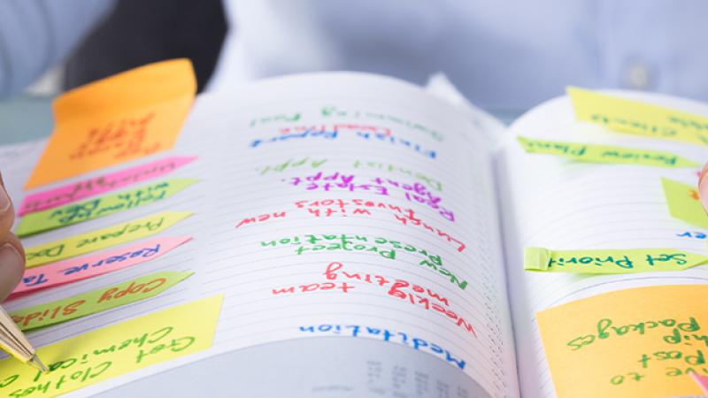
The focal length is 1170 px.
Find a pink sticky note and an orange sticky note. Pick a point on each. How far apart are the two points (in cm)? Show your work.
Pink sticky note: at (95, 264), depth ≈ 25.9 cm
Orange sticky note: at (117, 119), depth ≈ 31.4 cm
Gap across the image ≈ 3.6 cm
Depth gap = 31.4 − 25.9 = 5.5 cm
Straight-line distance = √(gap across the image² + depth gap²) = √(3.6² + 5.5²) = 6.6 cm
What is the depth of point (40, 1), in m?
0.353
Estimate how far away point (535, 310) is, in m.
0.255
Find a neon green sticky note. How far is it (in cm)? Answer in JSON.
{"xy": [96, 301], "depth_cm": 24.9}
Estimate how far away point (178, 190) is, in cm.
27.9
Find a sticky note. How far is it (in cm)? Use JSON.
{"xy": [605, 154], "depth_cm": 28.8}
